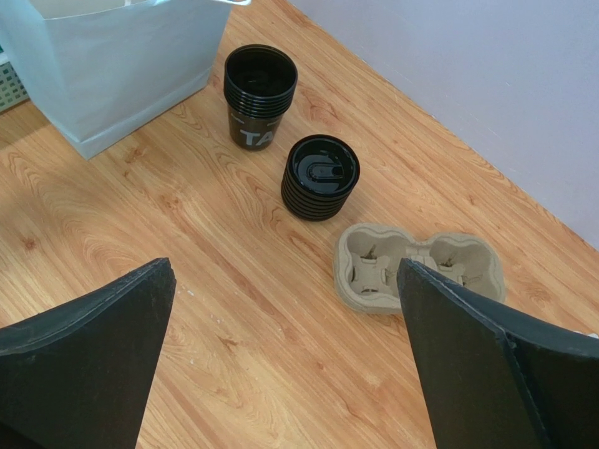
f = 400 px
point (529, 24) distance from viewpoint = 0.510 m.
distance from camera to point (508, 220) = 0.630 m.
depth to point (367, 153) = 0.631 m.
